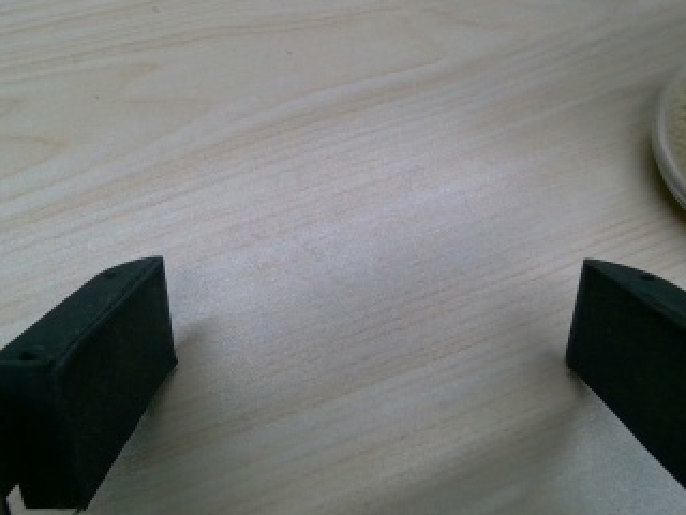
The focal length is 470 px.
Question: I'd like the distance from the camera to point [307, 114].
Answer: 5.9 in

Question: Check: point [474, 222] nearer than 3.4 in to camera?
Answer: Nope

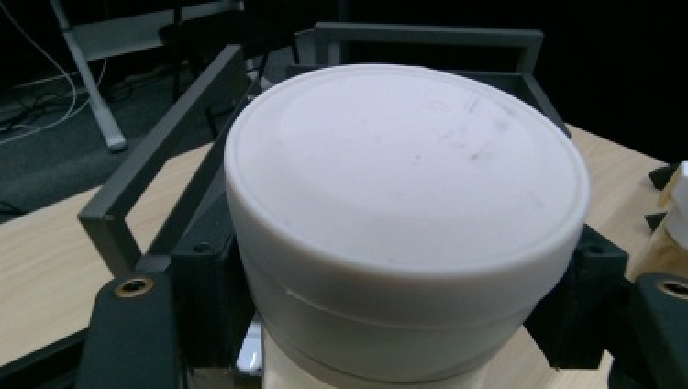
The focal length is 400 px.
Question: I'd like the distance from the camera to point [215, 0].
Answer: 77.6 in

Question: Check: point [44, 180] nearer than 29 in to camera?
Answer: Nope

